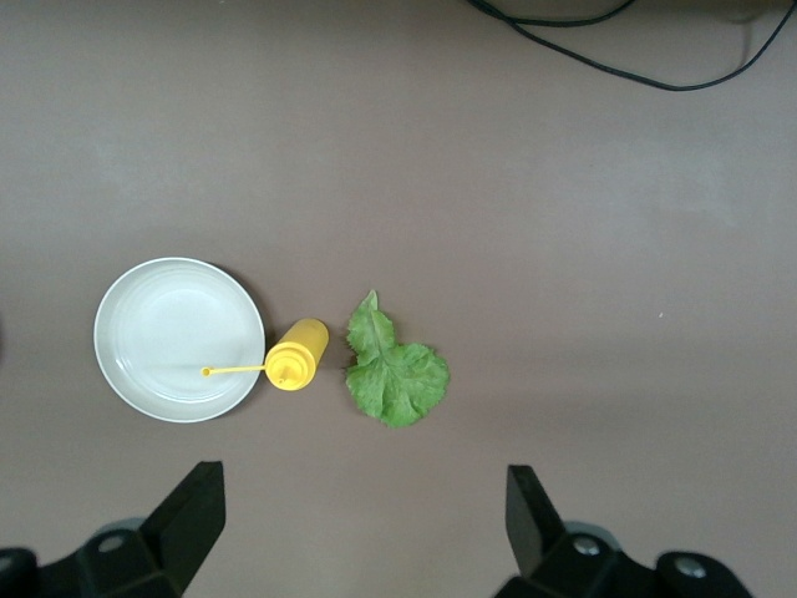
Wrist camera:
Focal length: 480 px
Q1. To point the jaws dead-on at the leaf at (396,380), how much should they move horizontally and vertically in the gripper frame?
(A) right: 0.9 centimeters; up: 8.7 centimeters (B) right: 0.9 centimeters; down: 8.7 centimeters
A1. (B) right: 0.9 centimeters; down: 8.7 centimeters

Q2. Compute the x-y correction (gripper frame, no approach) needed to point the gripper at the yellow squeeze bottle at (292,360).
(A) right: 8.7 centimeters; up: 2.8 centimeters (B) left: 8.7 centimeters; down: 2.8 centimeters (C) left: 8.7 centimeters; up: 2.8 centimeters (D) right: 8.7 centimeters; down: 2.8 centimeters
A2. (B) left: 8.7 centimeters; down: 2.8 centimeters

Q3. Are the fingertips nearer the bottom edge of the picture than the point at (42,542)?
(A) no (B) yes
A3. (A) no

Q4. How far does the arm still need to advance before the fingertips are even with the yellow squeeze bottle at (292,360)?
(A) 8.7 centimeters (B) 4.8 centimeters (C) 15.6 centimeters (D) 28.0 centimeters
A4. (D) 28.0 centimeters

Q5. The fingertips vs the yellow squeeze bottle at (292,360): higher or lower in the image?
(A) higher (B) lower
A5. (B) lower

